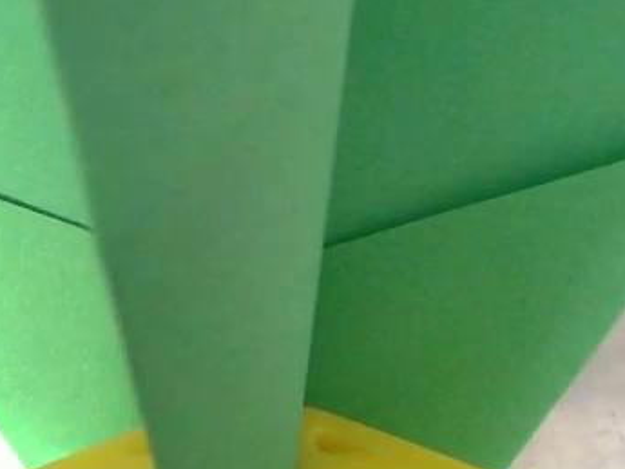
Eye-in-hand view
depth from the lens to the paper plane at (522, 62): 7 centimeters
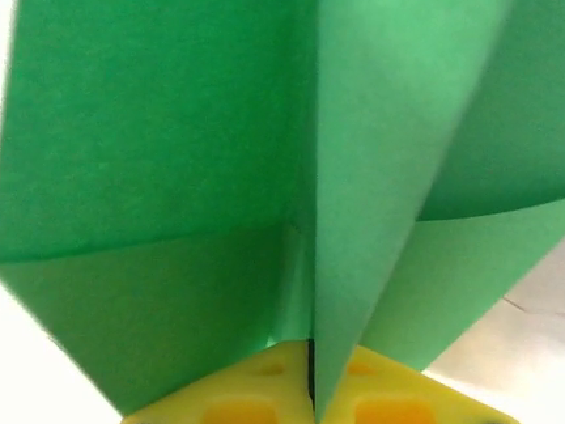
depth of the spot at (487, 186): 7 centimeters
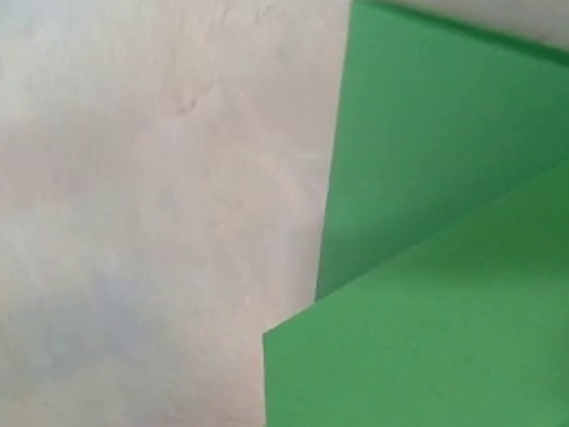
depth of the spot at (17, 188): 25 centimeters
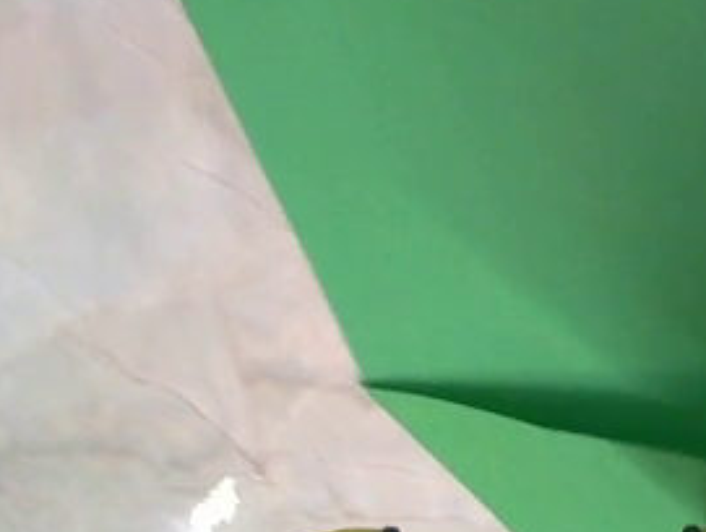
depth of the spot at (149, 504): 23 centimeters
